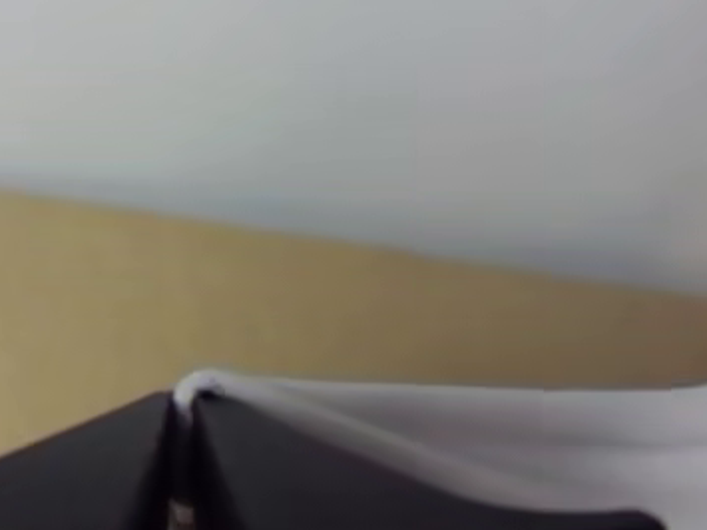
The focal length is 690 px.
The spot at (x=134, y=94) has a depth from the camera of 523mm.
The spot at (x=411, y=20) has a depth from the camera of 554mm.
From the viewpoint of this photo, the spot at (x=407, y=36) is 562mm away.
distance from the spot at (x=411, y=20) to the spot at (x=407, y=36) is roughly 15mm
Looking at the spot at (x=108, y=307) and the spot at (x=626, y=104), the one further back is the spot at (x=626, y=104).
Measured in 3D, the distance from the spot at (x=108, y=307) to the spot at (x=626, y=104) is 551mm.
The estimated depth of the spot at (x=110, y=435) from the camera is 77mm.
